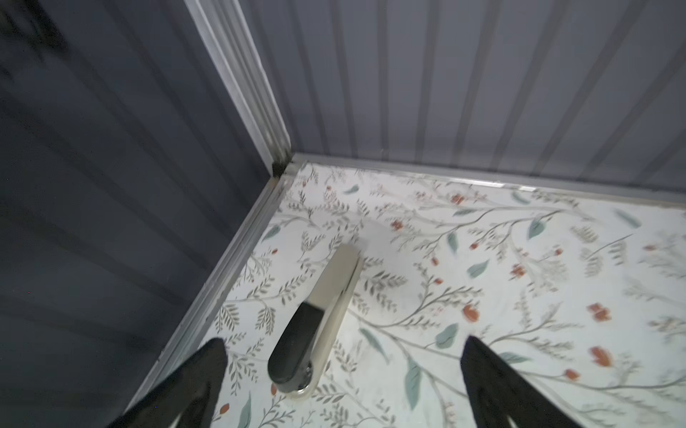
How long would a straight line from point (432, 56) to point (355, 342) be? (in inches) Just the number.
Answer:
12.7
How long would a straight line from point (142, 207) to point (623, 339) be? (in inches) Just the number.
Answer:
19.8
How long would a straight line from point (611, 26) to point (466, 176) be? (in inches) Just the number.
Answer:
7.3
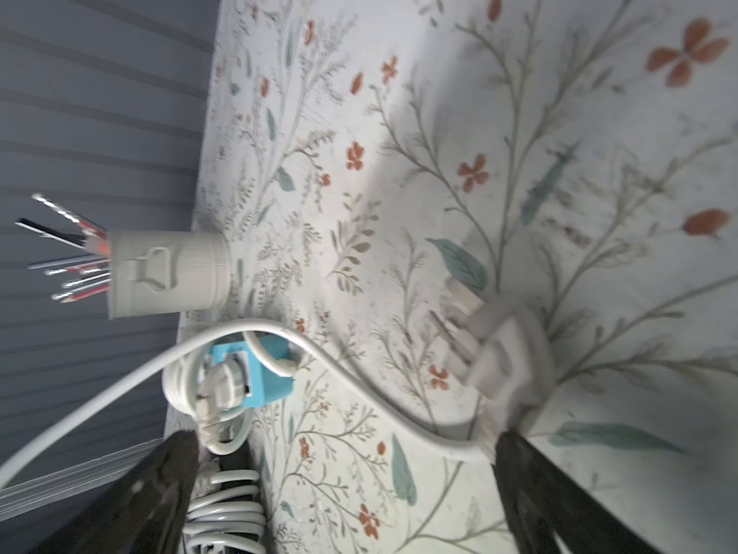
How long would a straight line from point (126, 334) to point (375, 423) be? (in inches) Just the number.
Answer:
24.6
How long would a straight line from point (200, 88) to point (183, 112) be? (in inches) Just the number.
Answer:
1.6
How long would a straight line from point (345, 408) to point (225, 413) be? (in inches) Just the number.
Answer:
3.9
